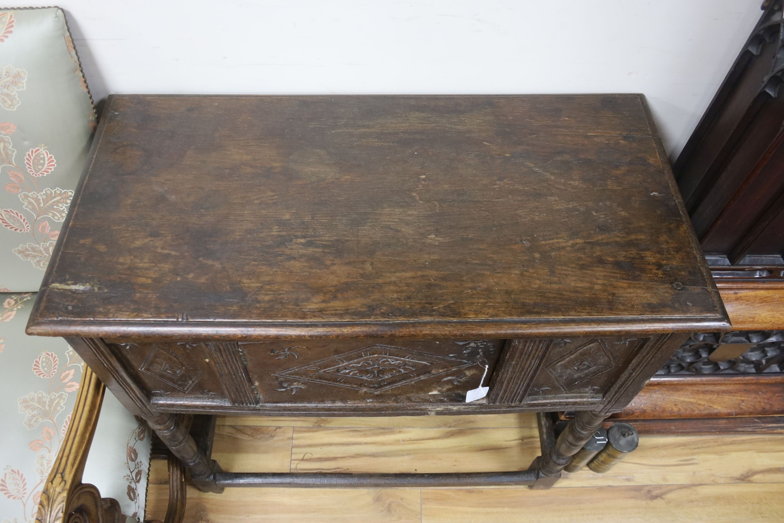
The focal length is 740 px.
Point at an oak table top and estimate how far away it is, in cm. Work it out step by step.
Position in the image: (375, 264)
Edge pixels: (46, 273), (705, 264)
Size in pixels = √((705 − 46)² + (273 − 264)²) = 659 px
Real size ≈ 101.9 cm
Distance = focal length × real size ÷ size in pixels = 740 × 101.9 ÷ 659 = 114.4 cm
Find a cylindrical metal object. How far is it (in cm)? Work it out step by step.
Position in the image: (615, 447)
Edge pixels: (593, 471), (633, 426)
Size in pixels = √((633 − 593)² + (471 − 426)²) = 60 px
Real size ≈ 11.9 cm
Distance = focal length × real size ÷ size in pixels = 740 × 11.9 ÷ 60 = 146.8 cm
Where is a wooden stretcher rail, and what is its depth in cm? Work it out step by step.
Position in the image: (375, 481)
Edge pixels: (215, 481), (535, 478)
Size in pixels = √((535 − 215)² + (481 − 478)²) = 320 px
Real size ≈ 65.4 cm
Distance = focal length × real size ÷ size in pixels = 740 × 65.4 ÷ 320 = 151.2 cm
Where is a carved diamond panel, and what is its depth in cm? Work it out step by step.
Position in the image: (374, 368)
Edge pixels: (275, 375), (471, 364)
Size in pixels = √((471 − 275)² + (375 − 364)²) = 196 px
Real size ≈ 30.9 cm
Distance = focal length × real size ÷ size in pixels = 740 × 30.9 ÷ 196 = 116.7 cm
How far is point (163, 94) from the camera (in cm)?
127.4
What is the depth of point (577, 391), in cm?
123.8
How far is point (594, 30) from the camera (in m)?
1.222
